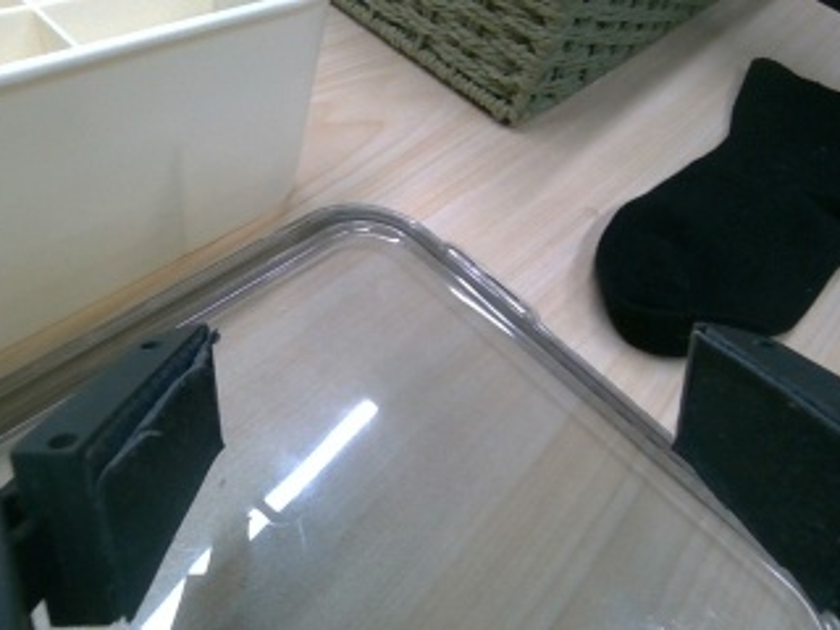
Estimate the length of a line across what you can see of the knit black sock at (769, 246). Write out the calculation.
Real size: about 7.6 cm
Opposite edges: (683, 168), (819, 291)
Size in the image = sqrt((819 - 683)^2 + (291 - 168)^2) = 183 px
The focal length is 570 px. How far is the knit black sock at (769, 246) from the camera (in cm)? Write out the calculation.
Depth = focal length * real size / size in the image = 570 * 7.6 / 183 = 23.7 cm
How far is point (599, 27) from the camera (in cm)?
25.1
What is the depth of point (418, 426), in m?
0.160
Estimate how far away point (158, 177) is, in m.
0.139
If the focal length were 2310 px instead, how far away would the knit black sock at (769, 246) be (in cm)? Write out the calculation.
Depth = focal length * real size / size in the image = 2310 * 7.6 / 183 = 95.9 cm
